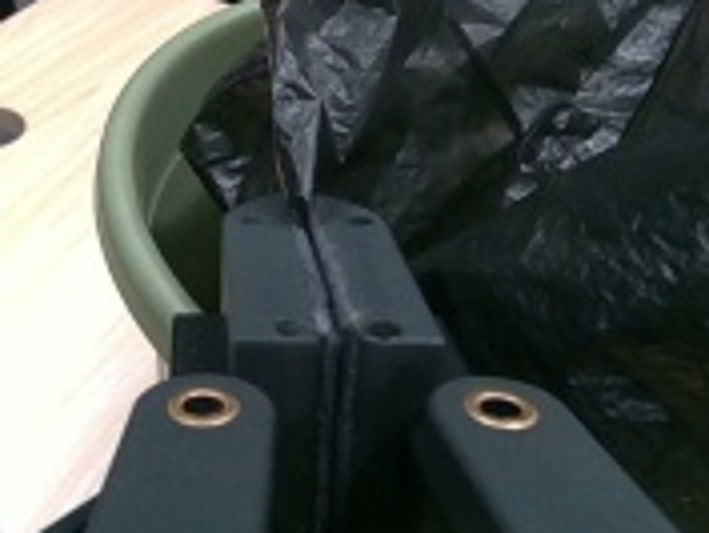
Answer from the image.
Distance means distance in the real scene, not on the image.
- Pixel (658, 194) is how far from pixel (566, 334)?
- 2.3 cm.
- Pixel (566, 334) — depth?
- 12.2 cm.
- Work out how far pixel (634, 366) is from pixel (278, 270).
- 5.2 cm.
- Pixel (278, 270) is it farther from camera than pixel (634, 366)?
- No.
